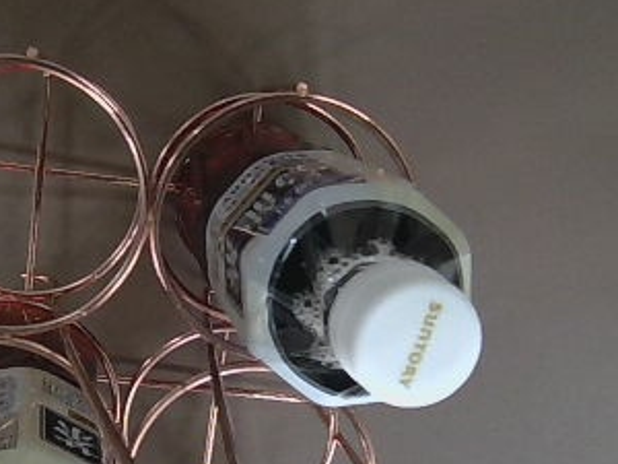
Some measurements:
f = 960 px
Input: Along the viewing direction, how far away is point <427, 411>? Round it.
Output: 45cm
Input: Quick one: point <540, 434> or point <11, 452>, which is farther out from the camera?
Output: Point <540, 434>
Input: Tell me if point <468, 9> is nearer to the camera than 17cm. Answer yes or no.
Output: No
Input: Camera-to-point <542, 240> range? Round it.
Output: 43cm
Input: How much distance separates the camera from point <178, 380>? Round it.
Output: 43cm
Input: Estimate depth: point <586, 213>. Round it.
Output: 43cm
